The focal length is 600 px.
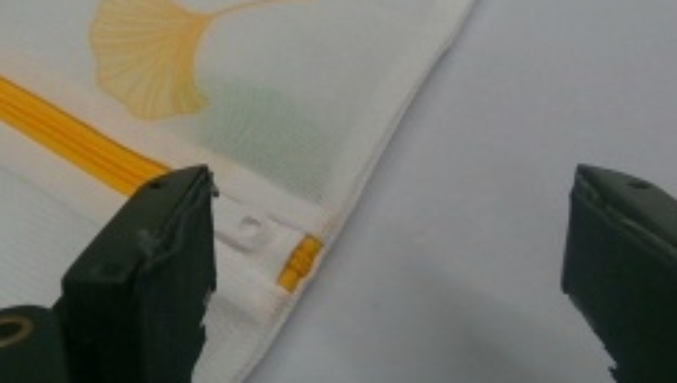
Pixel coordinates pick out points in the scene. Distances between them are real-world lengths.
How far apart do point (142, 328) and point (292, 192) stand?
7.4cm

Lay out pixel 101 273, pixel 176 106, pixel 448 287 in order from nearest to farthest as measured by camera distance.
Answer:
pixel 101 273
pixel 448 287
pixel 176 106

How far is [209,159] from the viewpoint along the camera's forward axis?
14.4 centimetres

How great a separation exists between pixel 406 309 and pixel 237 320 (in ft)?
0.115

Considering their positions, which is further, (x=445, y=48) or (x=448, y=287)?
(x=445, y=48)

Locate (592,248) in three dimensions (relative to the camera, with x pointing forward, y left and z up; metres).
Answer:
(0.091, -0.038, -0.009)

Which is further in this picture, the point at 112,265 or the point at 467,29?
the point at 467,29

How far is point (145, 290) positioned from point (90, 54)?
117 mm

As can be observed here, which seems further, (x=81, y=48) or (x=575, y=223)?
(x=81, y=48)

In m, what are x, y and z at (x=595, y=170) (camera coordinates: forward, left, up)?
(0.096, -0.041, 0.003)

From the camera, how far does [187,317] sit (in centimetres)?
8.2

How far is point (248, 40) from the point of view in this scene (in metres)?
0.163

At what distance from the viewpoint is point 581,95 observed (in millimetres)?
153

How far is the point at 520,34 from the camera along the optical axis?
6.42 inches

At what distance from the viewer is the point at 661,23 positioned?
16.4cm

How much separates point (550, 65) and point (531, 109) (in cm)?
1.6

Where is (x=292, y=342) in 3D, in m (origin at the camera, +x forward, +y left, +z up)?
(0.123, 0.009, -0.031)

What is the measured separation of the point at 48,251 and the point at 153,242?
0.074 meters

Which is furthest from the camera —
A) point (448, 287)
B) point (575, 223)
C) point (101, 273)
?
point (448, 287)

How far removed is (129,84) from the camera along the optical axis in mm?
157

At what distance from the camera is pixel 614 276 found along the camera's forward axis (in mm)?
86

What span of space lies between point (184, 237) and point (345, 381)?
0.178 feet

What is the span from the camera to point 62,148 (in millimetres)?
148
